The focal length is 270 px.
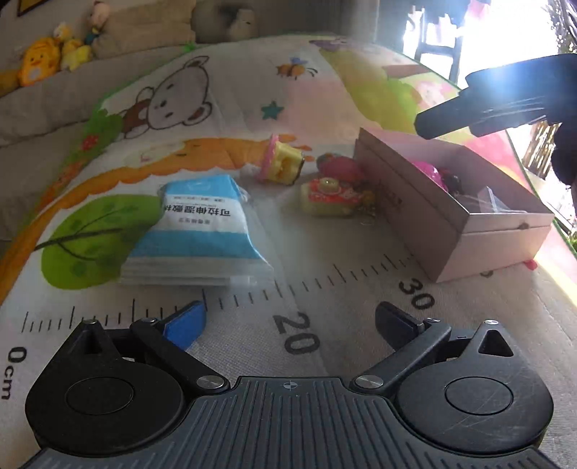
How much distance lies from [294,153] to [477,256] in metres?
0.213

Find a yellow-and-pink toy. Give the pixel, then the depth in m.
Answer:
(281, 164), 0.288 m

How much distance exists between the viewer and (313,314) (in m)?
0.171

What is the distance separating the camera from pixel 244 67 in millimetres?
499

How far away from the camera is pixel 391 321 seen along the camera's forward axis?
11.2 centimetres

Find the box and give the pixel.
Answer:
(426, 217)

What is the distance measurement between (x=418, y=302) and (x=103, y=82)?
1.279m

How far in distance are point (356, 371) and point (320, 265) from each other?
9.0 centimetres

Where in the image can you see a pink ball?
(339,166)

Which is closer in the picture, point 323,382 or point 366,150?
point 323,382

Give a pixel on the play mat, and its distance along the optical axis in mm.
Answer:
[325, 260], 213 mm

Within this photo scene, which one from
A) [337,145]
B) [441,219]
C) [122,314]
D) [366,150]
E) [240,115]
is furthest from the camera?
[240,115]

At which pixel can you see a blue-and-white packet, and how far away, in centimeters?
(197, 231), 16.4 centimeters

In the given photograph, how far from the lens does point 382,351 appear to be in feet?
0.494

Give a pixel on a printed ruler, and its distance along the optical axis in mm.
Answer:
[307,285], 190 mm

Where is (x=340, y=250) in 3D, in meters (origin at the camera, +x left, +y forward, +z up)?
(-0.043, 0.224, -0.010)

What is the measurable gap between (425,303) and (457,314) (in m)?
0.031

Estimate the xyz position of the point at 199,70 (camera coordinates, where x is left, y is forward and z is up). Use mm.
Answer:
(211, 521, 395)

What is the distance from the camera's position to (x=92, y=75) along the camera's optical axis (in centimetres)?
75.4

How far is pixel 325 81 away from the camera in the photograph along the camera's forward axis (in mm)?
470

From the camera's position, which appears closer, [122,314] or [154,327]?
[154,327]

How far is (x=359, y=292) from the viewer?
18.9 centimetres

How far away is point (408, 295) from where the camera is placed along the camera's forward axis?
0.189m
